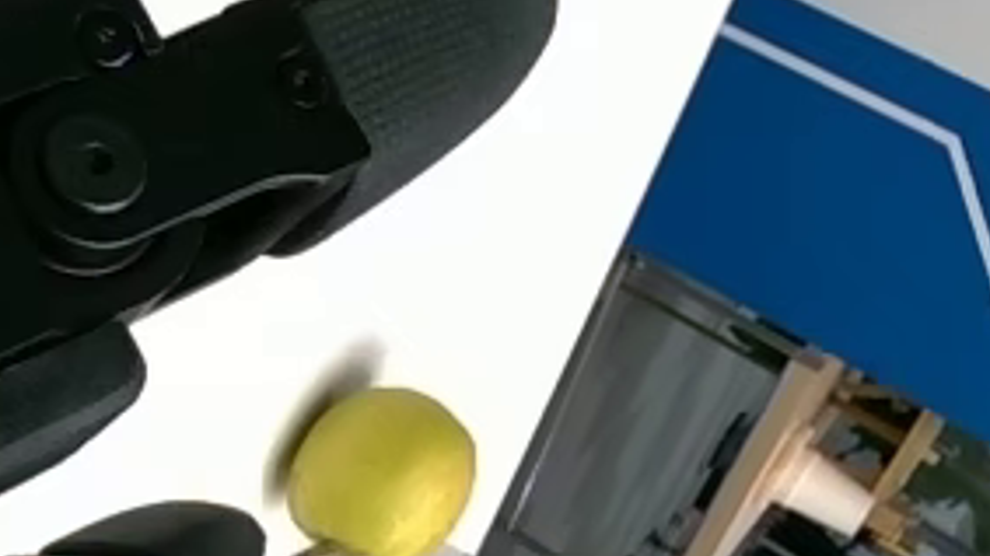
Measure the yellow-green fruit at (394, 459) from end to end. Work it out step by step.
Physical size: about 7.1 cm
Opposite edges: (332, 553), (433, 401)
Size in the image = sqrt((433 - 332)^2 + (553 - 401)^2) = 182 px
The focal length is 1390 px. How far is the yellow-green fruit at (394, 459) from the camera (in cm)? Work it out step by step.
Distance = focal length * physical size / size in the image = 1390 * 7.1 / 182 = 54.2 cm
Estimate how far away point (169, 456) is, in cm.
42.8
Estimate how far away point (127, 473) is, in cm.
40.8
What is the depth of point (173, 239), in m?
0.090
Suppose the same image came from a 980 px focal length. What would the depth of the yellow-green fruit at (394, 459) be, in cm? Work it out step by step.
Distance = focal length * physical size / size in the image = 980 * 7.1 / 182 = 38.2 cm
